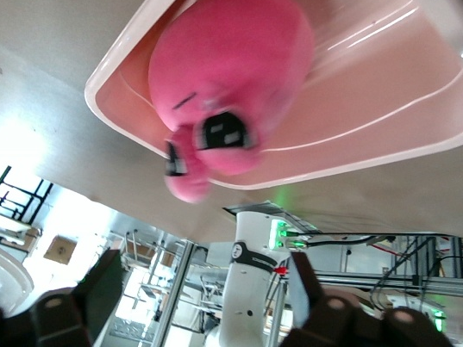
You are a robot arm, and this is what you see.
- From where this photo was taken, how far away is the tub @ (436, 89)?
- 28.2 centimetres.
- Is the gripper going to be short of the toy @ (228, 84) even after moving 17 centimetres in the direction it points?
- no
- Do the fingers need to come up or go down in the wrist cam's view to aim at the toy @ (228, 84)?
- I'd say up.
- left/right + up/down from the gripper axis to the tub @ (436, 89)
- Go 18.7 centimetres right and 9.0 centimetres up.
